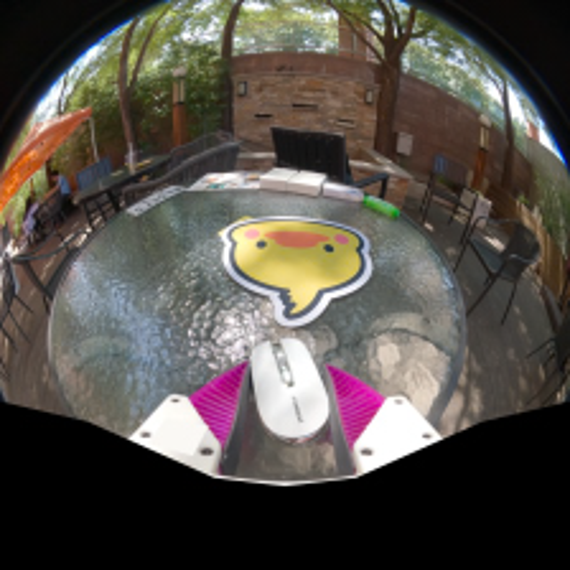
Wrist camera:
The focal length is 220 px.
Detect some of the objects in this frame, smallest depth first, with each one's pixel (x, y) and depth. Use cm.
dark outdoor table: [146, 314], 23.4 cm
yellow duck mouse pad: [301, 265], 30.9 cm
green bottle: [377, 204], 46.2 cm
white box: [332, 189], 50.4 cm
white box: [306, 181], 50.4 cm
white box: [276, 179], 50.8 cm
black patio chair: [217, 159], 79.4 cm
black patio chair: [316, 151], 90.0 cm
black patio chair: [446, 181], 273.2 cm

